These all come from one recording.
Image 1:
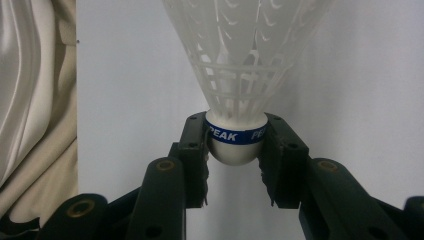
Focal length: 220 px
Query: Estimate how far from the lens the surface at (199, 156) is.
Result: Approx. 6.7 cm
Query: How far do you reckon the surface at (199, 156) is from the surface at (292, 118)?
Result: Approx. 12.9 cm
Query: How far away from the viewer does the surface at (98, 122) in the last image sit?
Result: Approx. 16.8 cm
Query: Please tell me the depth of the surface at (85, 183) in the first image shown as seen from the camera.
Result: Approx. 16.8 cm
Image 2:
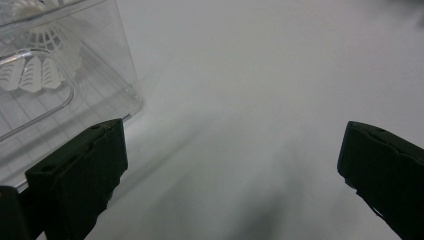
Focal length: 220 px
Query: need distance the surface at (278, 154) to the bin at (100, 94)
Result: Approx. 11.8 cm
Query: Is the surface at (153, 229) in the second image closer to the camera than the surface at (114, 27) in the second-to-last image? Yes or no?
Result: Yes
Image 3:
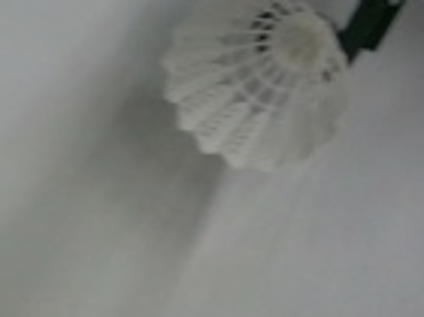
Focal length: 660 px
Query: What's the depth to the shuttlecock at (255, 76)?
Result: Approx. 26.9 cm
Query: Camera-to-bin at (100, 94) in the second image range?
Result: Approx. 13.3 cm
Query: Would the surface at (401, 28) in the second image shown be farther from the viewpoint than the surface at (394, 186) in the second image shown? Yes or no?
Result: Yes
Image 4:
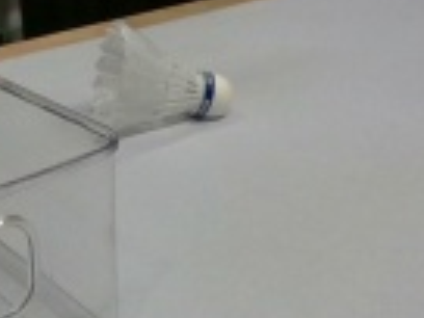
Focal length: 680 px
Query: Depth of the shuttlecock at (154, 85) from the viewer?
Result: Approx. 38.1 cm
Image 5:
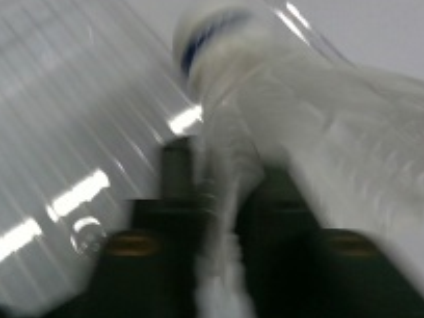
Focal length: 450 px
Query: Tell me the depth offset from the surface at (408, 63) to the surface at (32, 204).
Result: Approx. -4.0 cm
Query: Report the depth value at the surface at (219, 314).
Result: Approx. 16.8 cm
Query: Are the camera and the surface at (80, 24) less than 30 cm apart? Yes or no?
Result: Yes
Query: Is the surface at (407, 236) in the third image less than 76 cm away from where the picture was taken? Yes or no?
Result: Yes
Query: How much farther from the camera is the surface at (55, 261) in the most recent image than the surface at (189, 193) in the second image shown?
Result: 4.6 cm
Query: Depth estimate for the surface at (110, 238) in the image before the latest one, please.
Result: Approx. 20.3 cm
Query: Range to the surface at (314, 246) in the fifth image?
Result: Approx. 7.5 cm
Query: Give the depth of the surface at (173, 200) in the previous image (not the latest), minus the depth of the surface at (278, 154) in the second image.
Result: 18.2 cm
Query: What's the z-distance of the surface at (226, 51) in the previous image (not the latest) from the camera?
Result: Approx. 53.1 cm
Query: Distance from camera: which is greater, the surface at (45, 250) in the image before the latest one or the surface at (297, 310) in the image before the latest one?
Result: The surface at (297, 310) in the image before the latest one
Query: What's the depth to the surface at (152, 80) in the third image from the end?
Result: Approx. 34.7 cm
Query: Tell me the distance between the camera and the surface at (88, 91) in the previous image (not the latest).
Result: Approx. 45.2 cm
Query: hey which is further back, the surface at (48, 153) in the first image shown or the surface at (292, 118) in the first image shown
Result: The surface at (48, 153) in the first image shown
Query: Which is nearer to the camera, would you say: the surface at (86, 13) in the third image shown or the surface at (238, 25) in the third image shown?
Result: The surface at (238, 25) in the third image shown
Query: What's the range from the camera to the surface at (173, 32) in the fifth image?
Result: Approx. 21.0 cm
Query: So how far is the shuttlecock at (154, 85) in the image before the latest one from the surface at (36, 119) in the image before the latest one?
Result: Approx. 16.6 cm
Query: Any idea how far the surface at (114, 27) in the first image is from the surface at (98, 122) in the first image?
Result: Approx. 7.4 cm
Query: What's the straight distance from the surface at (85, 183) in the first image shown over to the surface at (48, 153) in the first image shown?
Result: Approx. 8.0 cm
